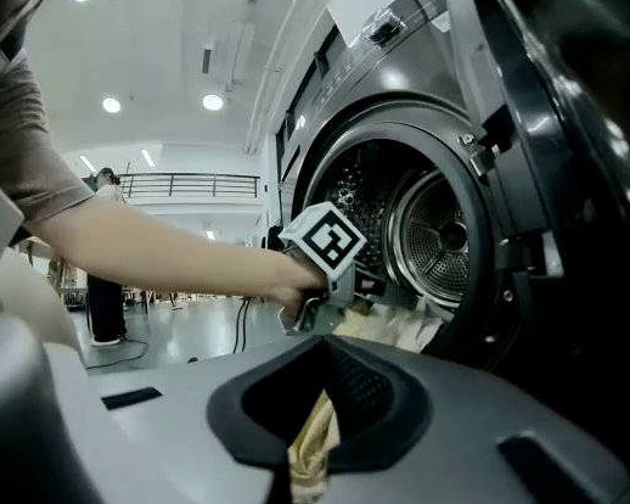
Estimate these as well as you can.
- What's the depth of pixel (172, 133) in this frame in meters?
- about 4.14 meters
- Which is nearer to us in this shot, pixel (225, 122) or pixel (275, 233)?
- pixel (275, 233)
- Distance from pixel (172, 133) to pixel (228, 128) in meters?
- about 1.77 meters
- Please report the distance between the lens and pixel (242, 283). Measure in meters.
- about 0.20 meters
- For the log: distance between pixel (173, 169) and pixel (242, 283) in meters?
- about 6.36 meters
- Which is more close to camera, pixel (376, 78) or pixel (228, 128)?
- pixel (376, 78)
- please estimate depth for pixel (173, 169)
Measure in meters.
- about 4.39 meters
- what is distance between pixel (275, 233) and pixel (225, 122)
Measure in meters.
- about 4.00 meters
